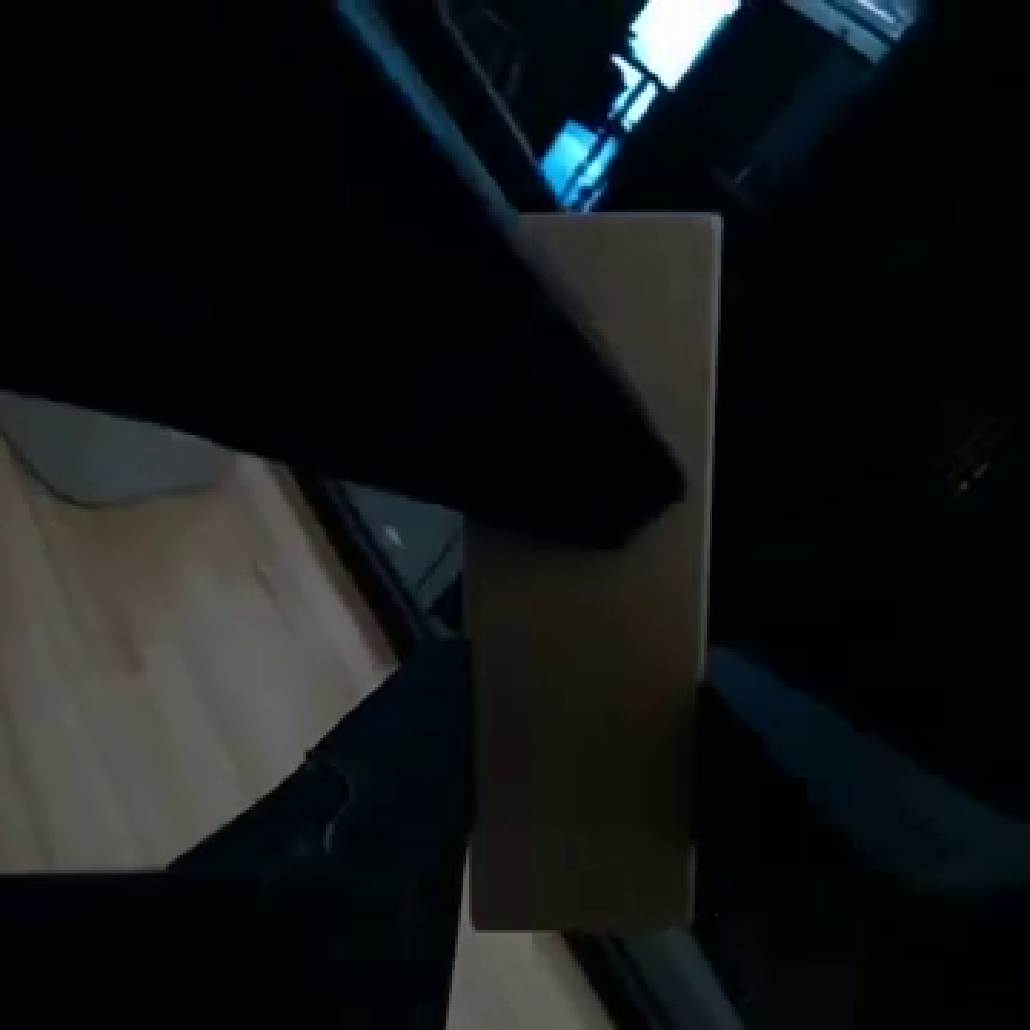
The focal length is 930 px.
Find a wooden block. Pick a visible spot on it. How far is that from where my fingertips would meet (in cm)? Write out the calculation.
Where the fingertips would meet: at (583, 677), depth: about 10.9 cm
Wooden block: at (590, 573), depth: about 9.2 cm
Forward = object depth - fingertip depth = 9.2 - 10.9 = -1.7 cm
Right of the fingertips: about -0.1 cm
Down from the fingertips: about -1.3 cm
Total distance = sqrt(forward^2 + right^2 + down^2) = sqrt((-1.7)^2 + (-0.1)^2 + (-1.3)^2) = 2.1 cm
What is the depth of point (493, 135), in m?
0.111
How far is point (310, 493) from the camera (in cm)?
60.7
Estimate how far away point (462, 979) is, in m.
0.410
